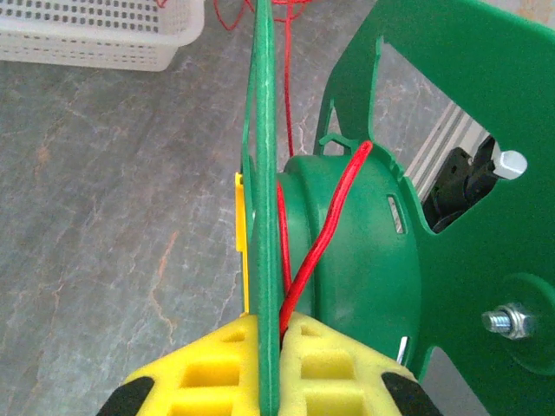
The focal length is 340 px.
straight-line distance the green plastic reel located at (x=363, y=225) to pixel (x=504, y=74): 63 millimeters.
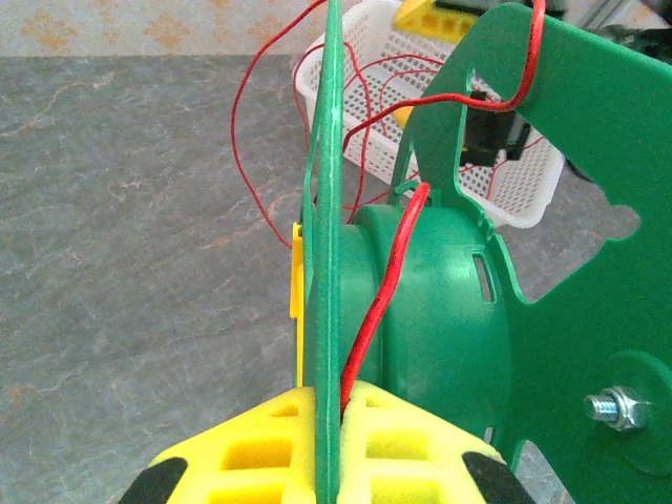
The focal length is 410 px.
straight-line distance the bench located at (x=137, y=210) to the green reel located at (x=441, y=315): 445 millimeters.
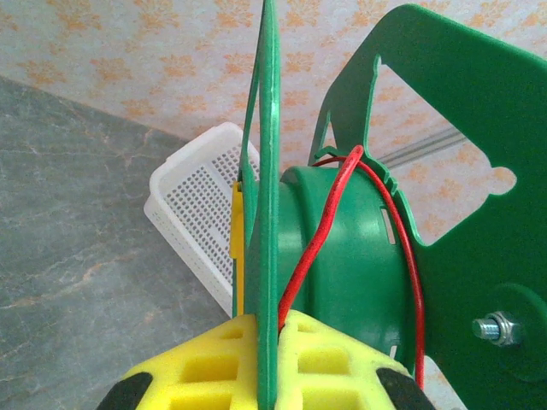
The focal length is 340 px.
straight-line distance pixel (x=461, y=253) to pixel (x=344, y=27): 467 millimeters.
